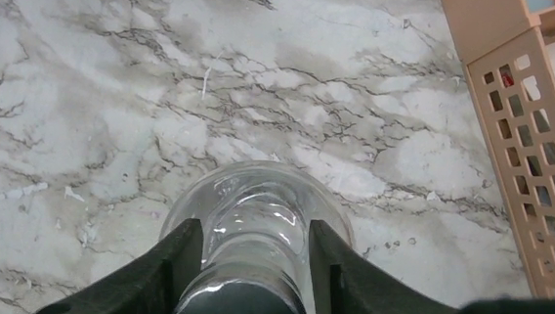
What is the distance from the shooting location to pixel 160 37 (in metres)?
0.328

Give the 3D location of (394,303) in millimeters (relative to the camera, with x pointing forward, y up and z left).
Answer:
(74, -26, -21)

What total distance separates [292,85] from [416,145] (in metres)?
0.105

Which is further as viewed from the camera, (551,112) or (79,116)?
(79,116)

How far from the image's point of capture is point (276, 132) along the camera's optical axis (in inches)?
12.79

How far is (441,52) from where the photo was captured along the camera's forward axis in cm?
32.9

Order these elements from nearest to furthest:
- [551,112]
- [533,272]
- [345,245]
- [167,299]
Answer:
[167,299]
[345,245]
[551,112]
[533,272]

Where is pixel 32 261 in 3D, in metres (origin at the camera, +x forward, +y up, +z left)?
(0.319, -0.081, 0.189)

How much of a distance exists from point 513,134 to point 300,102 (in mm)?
150

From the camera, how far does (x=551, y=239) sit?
0.917 ft

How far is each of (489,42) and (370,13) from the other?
0.293 ft

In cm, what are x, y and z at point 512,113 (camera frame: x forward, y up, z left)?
(28.6, 2.9, -15.8)

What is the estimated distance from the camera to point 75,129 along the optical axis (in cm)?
32.4

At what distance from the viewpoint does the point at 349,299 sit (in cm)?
8.1

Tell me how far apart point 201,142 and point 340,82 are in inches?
4.54

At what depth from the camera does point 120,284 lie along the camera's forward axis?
0.285 feet

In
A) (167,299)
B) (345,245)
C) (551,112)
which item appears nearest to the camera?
(167,299)

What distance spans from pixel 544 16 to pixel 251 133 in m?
0.202

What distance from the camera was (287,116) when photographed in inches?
12.82

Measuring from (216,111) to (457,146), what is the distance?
0.186 metres

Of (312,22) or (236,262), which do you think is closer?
(236,262)

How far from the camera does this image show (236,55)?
32.8cm

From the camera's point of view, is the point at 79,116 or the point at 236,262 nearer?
the point at 236,262
